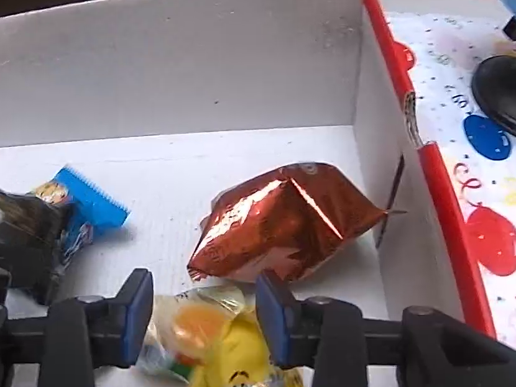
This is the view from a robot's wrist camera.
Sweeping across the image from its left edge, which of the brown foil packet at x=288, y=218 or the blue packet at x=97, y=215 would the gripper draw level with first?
the blue packet

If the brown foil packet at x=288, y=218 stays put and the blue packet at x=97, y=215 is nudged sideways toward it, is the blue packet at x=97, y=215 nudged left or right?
right

